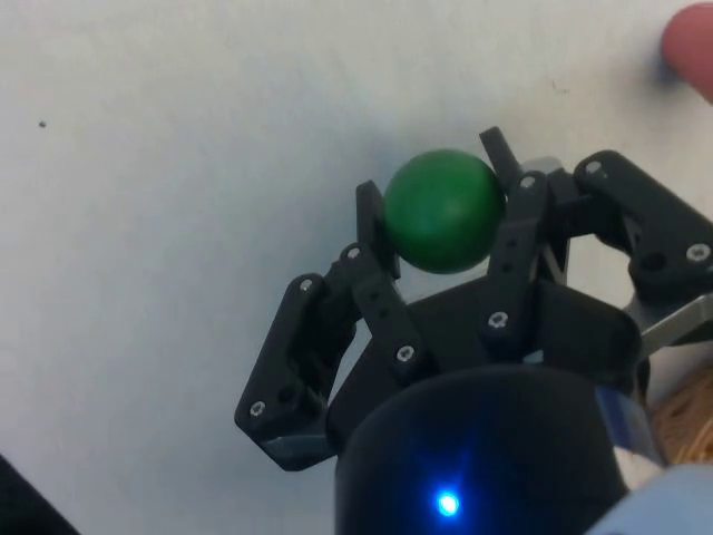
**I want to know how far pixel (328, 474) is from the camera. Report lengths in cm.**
44.0 centimetres

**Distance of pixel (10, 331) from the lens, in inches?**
15.3 inches

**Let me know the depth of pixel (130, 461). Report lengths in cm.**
44.3 centimetres

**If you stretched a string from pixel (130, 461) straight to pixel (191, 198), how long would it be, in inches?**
8.0 inches

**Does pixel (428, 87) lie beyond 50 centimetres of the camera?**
no

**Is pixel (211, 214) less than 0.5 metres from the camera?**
yes

